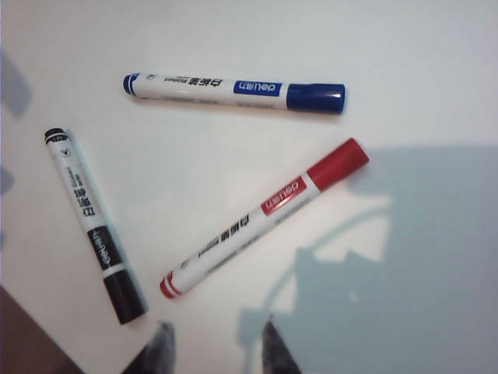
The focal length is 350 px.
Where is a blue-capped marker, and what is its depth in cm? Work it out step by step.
Pixel: (322, 97)
Edges: (233, 105), (234, 80)
Size in the image = sqrt((234 - 233)^2 + (105 - 80)^2) = 25 px
True size: about 1.5 cm
Distance = focal length * true size / size in the image = 350 * 1.5 / 25 = 21.0 cm
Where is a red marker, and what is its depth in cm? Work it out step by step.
Pixel: (348, 157)
Edges: (161, 291), (360, 149)
Size in the image = sqrt((360 - 161)^2 + (291 - 149)^2) = 244 px
True size: about 14.3 cm
Distance = focal length * true size / size in the image = 350 * 14.3 / 244 = 20.5 cm
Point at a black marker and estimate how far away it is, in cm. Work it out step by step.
Pixel: (123, 294)
Edges: (55, 128), (133, 318)
Size in the image = sqrt((133 - 55)^2 + (318 - 128)^2) = 205 px
True size: about 14.4 cm
Distance = focal length * true size / size in the image = 350 * 14.4 / 205 = 24.6 cm
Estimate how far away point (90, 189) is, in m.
0.248
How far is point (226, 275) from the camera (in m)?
0.219
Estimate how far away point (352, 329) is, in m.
0.195
